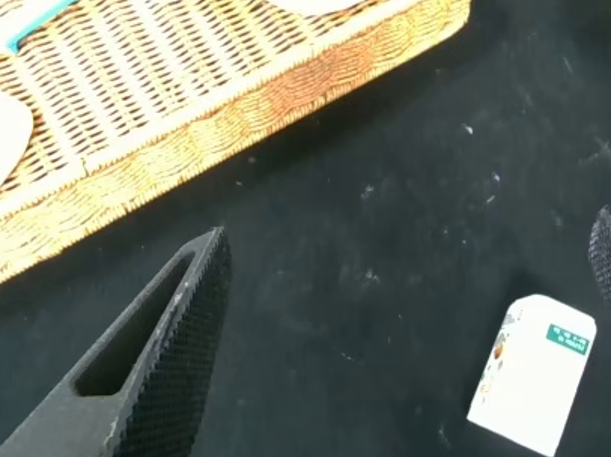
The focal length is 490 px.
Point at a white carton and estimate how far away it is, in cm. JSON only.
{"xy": [522, 400], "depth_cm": 25.6}
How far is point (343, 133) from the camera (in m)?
0.324
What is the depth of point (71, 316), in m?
0.290
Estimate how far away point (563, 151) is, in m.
0.330
